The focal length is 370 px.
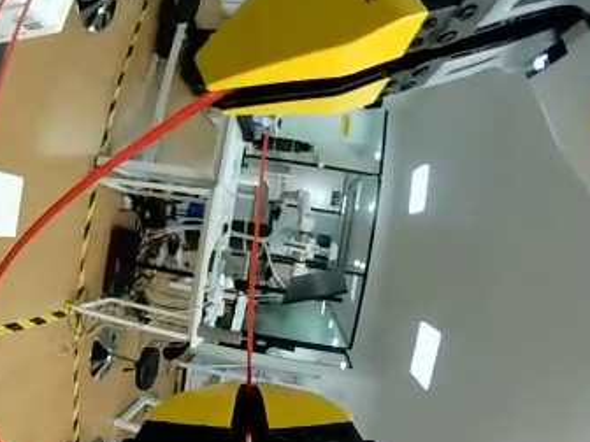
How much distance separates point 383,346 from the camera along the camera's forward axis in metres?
4.72

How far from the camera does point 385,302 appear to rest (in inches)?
202.17

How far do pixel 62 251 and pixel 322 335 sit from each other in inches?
194.08

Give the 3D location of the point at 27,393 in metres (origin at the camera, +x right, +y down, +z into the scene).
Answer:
(-1.276, 0.857, 1.307)

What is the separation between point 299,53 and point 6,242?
159.8 centimetres

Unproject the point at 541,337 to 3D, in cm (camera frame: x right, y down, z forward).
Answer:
(146.5, 66.2, 173.6)

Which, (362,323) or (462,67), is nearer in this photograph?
(462,67)

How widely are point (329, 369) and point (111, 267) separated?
132.31 inches

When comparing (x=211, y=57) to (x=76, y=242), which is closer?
(x=211, y=57)

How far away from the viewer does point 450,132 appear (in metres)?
3.75

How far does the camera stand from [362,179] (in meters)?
5.95

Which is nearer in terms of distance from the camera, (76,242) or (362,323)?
(76,242)

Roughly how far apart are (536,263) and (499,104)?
1.43 m

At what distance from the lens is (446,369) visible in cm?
284.9

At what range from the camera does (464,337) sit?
8.887 ft

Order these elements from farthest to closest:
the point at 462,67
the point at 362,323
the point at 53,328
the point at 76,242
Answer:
the point at 362,323 > the point at 76,242 > the point at 53,328 > the point at 462,67

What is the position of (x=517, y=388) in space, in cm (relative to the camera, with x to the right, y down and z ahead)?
(139.7, 100.4, 180.6)

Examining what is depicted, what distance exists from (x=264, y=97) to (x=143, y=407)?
3.40 metres

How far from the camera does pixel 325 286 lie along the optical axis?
2.04 metres

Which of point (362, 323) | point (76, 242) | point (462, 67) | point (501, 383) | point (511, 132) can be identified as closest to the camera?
point (462, 67)

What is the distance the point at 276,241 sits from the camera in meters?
2.97

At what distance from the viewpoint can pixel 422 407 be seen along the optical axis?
9.964ft

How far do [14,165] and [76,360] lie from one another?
1.23 meters
